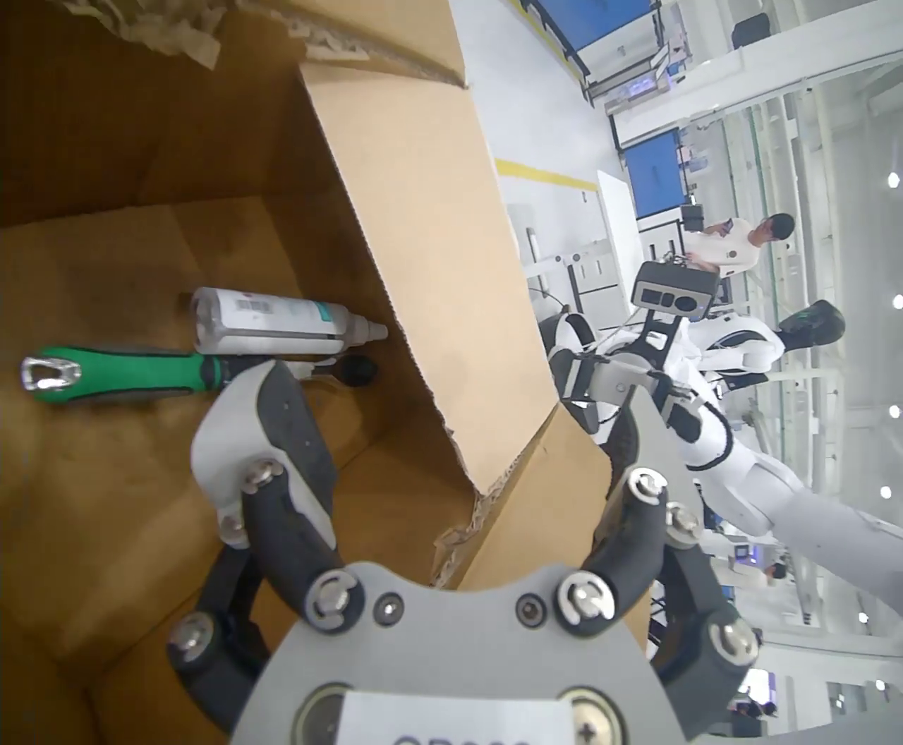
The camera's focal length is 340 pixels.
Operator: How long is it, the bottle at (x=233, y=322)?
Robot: The length of the bottle at (x=233, y=322) is about 11.7 centimeters.
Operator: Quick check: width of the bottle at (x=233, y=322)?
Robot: In reality, the bottle at (x=233, y=322) is 3.6 centimeters wide.
